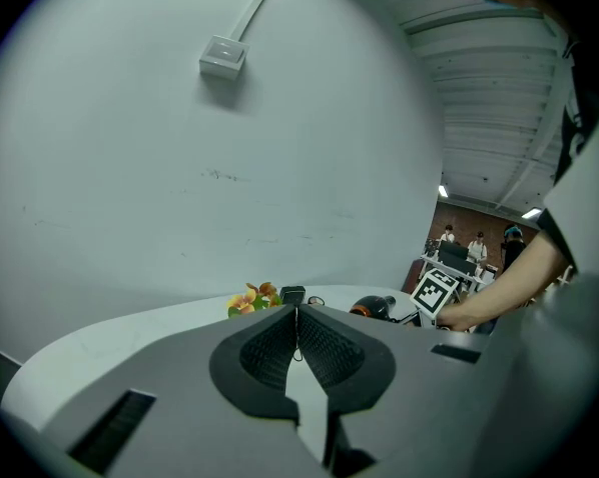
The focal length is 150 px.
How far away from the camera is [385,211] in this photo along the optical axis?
2.233 ft

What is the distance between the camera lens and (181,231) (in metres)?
0.275

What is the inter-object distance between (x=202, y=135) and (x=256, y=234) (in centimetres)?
25.7

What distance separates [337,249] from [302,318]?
1.596ft

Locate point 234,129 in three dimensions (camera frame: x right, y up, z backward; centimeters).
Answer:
(-13.7, 23.4, -26.3)

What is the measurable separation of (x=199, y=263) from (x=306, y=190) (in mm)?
335

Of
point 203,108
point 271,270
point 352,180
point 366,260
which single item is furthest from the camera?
point 366,260

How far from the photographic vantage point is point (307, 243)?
47.6cm

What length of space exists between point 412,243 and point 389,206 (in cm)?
63.7

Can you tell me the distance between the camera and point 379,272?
857 mm

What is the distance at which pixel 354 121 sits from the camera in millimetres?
419

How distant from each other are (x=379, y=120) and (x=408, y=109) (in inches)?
14.97

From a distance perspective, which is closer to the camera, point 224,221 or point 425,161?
point 224,221

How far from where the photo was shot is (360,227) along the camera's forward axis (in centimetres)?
60.3

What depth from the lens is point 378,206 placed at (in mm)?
632

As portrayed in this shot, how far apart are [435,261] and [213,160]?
367.6 cm

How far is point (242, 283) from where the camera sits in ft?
1.307

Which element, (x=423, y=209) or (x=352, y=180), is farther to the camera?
(x=423, y=209)

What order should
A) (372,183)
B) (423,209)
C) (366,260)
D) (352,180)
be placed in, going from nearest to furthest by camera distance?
(352,180) < (372,183) < (366,260) < (423,209)

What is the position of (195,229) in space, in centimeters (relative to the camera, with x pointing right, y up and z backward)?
(-22.6, 1.9, -29.0)

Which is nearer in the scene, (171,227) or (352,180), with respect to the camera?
(171,227)

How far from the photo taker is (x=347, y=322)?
0.082 meters

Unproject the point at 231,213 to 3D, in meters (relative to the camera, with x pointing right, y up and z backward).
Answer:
(-0.155, 0.058, -0.325)
